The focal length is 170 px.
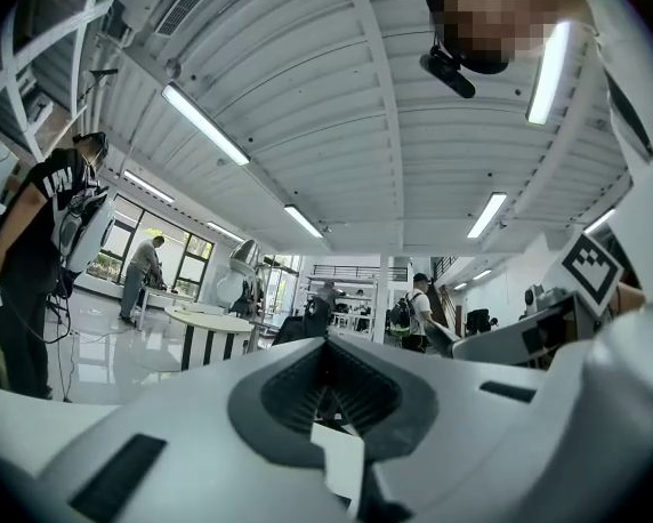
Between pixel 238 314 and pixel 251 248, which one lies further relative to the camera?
pixel 238 314

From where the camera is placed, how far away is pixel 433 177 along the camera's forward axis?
200.0cm

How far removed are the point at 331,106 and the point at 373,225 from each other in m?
2.536

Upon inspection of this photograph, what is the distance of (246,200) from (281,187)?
961mm

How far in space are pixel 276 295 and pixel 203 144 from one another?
504.6 centimetres

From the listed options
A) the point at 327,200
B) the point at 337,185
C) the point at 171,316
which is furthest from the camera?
the point at 327,200

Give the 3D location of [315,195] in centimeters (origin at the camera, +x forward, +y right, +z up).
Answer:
(283.4, -18.8, 113.1)

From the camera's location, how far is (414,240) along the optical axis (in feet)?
12.945

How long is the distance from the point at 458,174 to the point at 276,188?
273.5 cm

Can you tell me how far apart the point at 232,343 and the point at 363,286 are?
3576 millimetres

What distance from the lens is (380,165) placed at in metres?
1.990

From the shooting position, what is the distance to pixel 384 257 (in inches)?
170.98

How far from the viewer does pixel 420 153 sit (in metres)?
1.688

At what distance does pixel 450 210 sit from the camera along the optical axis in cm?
261.9

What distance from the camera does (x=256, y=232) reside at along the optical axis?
458.9cm

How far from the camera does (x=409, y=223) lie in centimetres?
324.1

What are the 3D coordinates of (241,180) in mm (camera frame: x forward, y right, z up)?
(2564, -1444, 1351)

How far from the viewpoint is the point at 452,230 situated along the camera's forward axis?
10.445 feet

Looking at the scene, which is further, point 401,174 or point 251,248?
point 401,174

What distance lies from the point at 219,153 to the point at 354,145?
189.3cm

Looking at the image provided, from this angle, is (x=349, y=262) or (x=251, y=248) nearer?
(x=251, y=248)

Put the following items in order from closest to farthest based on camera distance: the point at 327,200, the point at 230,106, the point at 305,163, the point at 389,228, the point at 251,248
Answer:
the point at 251,248 < the point at 230,106 < the point at 305,163 < the point at 327,200 < the point at 389,228

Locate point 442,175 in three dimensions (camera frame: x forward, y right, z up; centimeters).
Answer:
(192.3, 158.5, 115.9)
